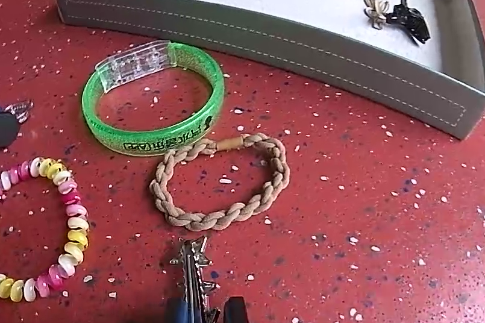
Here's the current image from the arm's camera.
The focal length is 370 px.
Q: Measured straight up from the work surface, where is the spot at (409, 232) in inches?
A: 0.0 inches.
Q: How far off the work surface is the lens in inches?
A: 5.4 inches.
